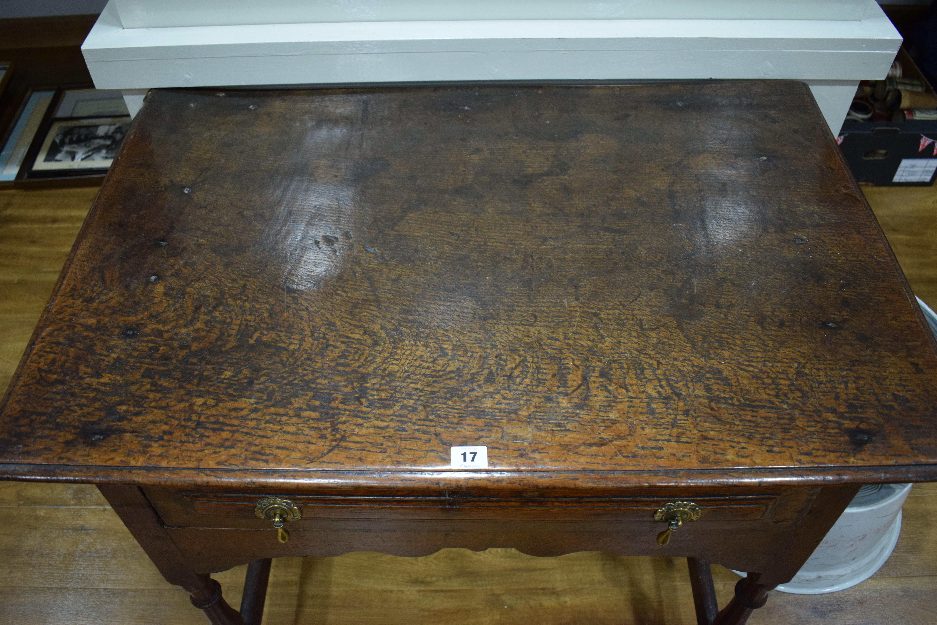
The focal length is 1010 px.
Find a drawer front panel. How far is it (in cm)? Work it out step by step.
Pixel: (463, 506)
Edges: (154, 506), (800, 506)
Span in pixels = 800 - 154 = 646 px
Real span ≈ 61.9 cm
Distance from the camera = focal length × real span / span in pixels = 1010 × 61.9 / 646 = 96.8 cm
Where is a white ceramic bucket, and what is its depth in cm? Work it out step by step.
Pixel: (853, 542)
Edges: (803, 594), (910, 485)
Span in pixels = √((910 - 803)² + (594 - 485)²) = 153 px
Real span ≈ 19.2 cm
Distance from the camera = focal length × real span / span in pixels = 1010 × 19.2 / 153 = 126.7 cm
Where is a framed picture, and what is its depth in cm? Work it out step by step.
Pixel: (76, 137)
Edges: (17, 184), (122, 96)
Span in pixels = √((122 - 17)² + (184 - 96)²) = 137 px
Real span ≈ 24.0 cm
Distance from the camera = focal length × real span / span in pixels = 1010 × 24.0 / 137 = 176.9 cm
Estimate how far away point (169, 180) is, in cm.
108.2
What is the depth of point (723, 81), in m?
1.18
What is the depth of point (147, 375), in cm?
94.3
